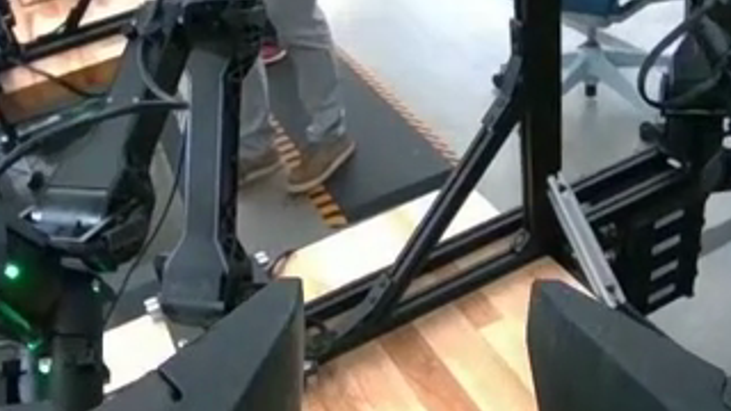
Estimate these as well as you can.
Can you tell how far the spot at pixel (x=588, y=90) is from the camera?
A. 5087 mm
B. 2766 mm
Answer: B
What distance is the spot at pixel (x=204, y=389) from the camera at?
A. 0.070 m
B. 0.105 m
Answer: A
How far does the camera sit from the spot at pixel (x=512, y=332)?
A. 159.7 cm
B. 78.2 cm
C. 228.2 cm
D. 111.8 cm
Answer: B
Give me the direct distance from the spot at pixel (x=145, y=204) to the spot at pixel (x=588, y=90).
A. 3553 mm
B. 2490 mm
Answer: B
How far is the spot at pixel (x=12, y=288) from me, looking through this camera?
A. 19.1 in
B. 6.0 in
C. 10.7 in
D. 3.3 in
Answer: A
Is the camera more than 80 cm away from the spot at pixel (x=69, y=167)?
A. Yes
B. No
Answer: B
